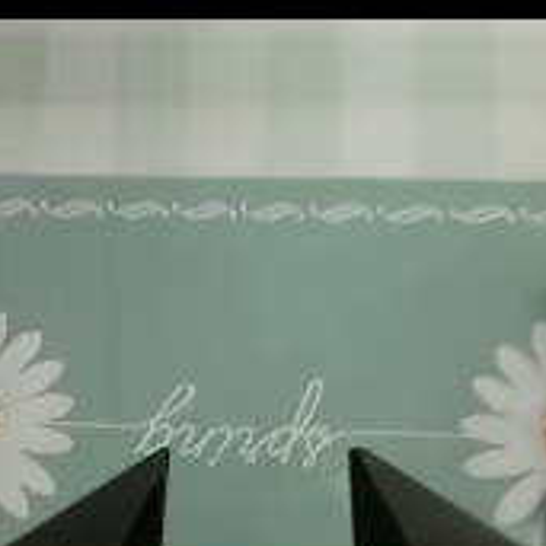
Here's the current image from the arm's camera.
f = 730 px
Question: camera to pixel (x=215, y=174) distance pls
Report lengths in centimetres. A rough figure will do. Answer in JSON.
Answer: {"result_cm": 40}

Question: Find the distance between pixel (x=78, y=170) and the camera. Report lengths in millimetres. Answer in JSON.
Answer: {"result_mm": 403}

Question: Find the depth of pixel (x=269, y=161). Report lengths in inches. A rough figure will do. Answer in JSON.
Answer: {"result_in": 16}

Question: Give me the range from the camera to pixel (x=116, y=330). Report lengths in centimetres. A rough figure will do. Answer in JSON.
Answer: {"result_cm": 39}

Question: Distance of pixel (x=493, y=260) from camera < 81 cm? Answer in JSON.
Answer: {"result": true}

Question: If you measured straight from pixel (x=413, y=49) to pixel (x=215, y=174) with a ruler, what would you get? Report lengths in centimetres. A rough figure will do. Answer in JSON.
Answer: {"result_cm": 12}

